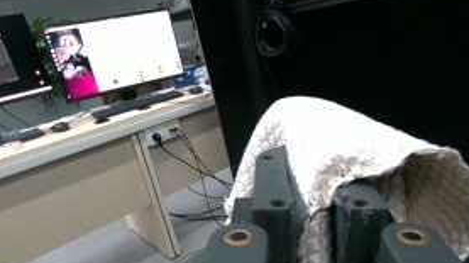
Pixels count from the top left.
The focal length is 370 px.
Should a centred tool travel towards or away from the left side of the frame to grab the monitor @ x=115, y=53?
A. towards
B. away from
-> A. towards
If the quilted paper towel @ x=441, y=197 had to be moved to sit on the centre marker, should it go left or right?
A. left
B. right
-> A. left
